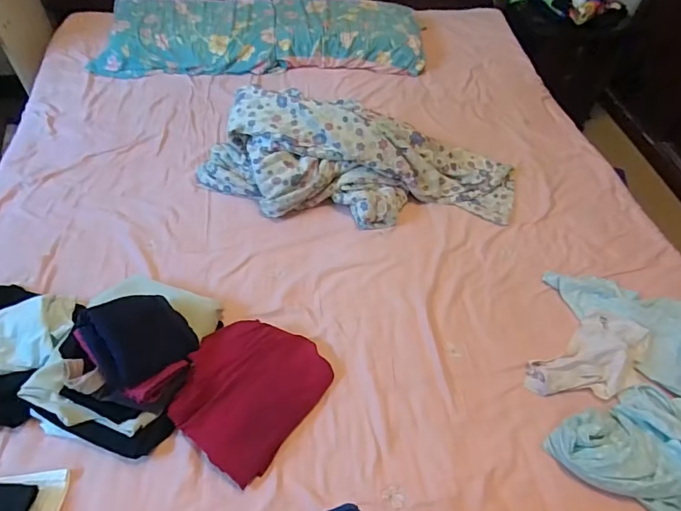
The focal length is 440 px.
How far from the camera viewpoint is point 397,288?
3.312 feet

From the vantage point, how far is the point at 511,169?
1225mm

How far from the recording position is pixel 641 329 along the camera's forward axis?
0.932 meters

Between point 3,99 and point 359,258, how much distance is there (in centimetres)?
194.0

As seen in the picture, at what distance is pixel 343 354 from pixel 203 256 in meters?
0.426

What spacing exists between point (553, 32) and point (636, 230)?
40.19 inches

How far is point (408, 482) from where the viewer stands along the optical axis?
772 millimetres

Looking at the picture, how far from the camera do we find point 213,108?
1.398 metres

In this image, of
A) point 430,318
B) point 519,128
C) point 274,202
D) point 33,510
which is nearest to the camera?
point 33,510

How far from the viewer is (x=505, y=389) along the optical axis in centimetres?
87.6

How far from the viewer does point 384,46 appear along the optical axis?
5.000 ft

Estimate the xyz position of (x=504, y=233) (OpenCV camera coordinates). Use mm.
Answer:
(423, -56, 1134)

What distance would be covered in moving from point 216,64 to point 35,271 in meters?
0.890

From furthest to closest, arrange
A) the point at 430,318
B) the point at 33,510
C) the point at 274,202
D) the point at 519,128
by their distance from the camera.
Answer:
the point at 519,128 > the point at 274,202 > the point at 430,318 > the point at 33,510

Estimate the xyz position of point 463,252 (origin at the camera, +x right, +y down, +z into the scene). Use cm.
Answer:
(30.9, -0.6, 110.4)

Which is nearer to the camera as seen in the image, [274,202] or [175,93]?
[274,202]

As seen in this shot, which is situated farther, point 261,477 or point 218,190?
point 218,190

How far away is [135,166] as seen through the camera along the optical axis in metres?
1.233

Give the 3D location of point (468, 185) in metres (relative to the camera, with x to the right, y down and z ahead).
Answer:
(0.351, -0.193, 1.205)

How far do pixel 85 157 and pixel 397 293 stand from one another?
951 millimetres

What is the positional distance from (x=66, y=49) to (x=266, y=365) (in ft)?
4.674

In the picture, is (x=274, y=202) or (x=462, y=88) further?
(x=462, y=88)

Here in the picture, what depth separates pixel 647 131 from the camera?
2.010m
